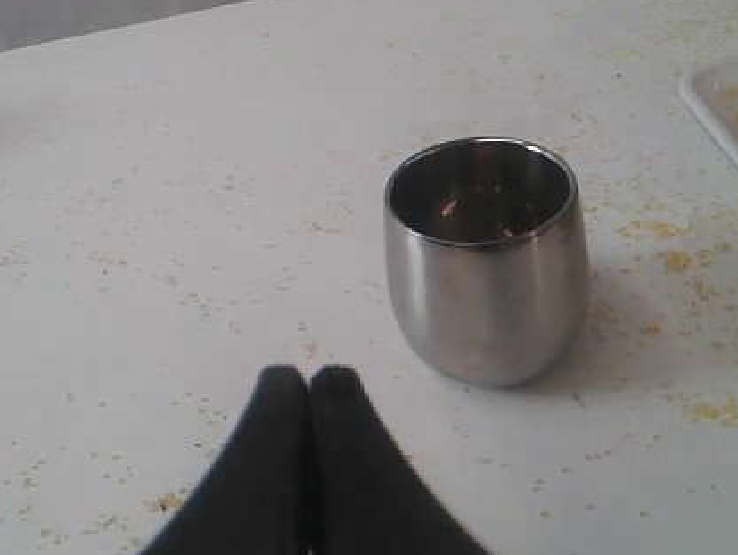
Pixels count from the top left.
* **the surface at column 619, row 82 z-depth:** 50 cm
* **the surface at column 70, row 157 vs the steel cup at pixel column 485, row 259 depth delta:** 23 cm
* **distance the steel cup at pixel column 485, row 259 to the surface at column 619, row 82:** 26 cm
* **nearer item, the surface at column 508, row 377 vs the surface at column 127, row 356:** the surface at column 508, row 377
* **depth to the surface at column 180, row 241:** 43 cm
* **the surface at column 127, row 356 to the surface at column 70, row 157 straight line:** 20 cm
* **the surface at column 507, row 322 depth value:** 30 cm
